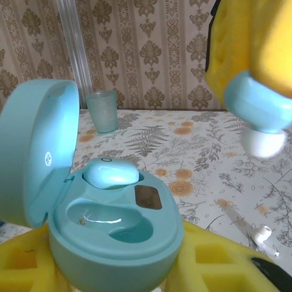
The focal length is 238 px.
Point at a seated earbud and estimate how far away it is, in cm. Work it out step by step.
Pixel: (110, 172)
Edges: (82, 173), (138, 173)
Size in pixels = 138 − 82 = 56 px
Physical size ≈ 2.1 cm
Distance = focal length × physical size / size in pixels = 238 × 2.1 / 56 = 8.9 cm
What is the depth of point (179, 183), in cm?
38.4
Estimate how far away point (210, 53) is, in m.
0.11
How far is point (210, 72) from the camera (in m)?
0.10
